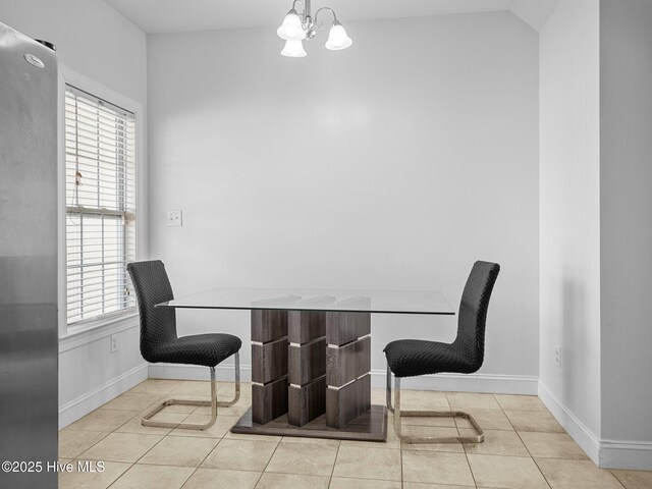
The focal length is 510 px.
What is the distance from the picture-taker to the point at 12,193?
1.49m

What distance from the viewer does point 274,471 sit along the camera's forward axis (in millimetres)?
2334

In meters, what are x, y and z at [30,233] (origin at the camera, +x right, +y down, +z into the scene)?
(-0.91, -0.03, 1.55)

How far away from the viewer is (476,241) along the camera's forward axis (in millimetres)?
3512

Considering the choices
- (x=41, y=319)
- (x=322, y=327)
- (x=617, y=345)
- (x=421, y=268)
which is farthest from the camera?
(x=421, y=268)

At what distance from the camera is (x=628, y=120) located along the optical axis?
7.70 ft

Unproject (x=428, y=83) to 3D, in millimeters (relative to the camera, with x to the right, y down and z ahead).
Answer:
(718, -1133, 3549)

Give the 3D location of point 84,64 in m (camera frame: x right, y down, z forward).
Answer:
(-1.48, -1.10, 3.10)

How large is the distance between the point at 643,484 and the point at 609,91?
177cm

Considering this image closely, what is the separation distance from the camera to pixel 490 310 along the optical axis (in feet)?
11.6

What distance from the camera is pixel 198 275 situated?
3.81m

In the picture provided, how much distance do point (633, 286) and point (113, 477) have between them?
2531 millimetres

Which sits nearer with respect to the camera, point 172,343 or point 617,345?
point 617,345

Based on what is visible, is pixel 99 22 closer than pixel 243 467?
No

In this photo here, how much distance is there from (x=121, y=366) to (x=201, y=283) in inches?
31.0

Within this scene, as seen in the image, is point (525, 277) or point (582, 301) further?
point (525, 277)

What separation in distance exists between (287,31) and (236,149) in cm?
141

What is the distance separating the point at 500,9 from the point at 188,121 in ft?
7.71

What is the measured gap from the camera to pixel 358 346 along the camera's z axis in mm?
2879

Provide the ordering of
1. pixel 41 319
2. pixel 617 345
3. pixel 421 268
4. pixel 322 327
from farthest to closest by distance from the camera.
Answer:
pixel 421 268, pixel 322 327, pixel 617 345, pixel 41 319

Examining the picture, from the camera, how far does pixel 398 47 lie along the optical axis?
3586 mm

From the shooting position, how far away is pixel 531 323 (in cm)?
348

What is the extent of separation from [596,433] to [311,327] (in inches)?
59.3
